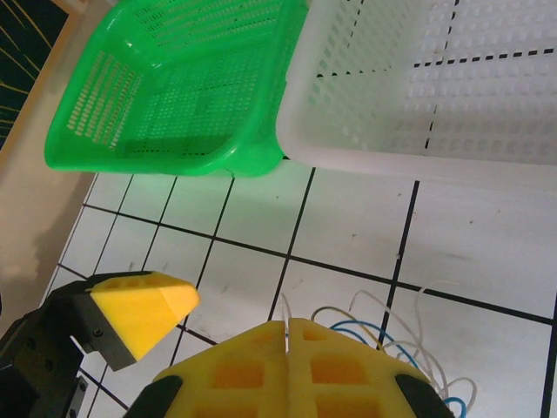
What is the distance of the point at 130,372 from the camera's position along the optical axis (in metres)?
0.380

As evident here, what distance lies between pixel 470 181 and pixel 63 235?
0.649m

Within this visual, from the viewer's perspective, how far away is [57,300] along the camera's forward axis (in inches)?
7.88

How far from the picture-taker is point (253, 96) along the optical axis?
27.4 cm

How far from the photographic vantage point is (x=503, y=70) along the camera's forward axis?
0.887ft

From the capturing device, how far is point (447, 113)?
0.283 m

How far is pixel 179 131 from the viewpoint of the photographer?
46.9cm

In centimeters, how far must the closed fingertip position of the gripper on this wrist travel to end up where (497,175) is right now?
12.7

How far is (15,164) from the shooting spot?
538mm

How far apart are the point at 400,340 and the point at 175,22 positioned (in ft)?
1.594

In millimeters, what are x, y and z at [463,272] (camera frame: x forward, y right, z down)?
(243, 132, 42)

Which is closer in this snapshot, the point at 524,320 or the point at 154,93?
the point at 524,320

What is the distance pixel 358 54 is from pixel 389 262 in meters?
0.169

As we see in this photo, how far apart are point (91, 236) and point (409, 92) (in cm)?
46.8

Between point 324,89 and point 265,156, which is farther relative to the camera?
point 265,156

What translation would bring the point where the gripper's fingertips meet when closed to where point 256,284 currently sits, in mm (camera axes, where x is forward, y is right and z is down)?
(238, -23, 34)

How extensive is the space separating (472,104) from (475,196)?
0.079 metres

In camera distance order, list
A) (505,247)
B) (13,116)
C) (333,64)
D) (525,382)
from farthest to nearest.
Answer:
(13,116)
(333,64)
(505,247)
(525,382)

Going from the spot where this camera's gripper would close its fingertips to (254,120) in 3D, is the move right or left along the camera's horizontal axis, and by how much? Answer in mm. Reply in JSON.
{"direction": "left", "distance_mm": 20}

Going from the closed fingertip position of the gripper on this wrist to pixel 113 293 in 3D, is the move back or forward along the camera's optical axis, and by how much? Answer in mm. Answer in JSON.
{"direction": "forward", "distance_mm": 111}

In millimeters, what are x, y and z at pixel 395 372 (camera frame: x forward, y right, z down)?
(64, 22, 30)

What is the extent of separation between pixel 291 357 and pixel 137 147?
1.662ft

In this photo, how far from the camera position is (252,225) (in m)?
0.357

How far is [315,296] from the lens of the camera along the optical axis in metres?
0.295

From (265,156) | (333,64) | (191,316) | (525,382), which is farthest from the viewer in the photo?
(191,316)

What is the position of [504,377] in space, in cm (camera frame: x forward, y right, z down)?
(21.2, 14.1, 10.3)

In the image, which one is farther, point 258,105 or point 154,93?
point 154,93
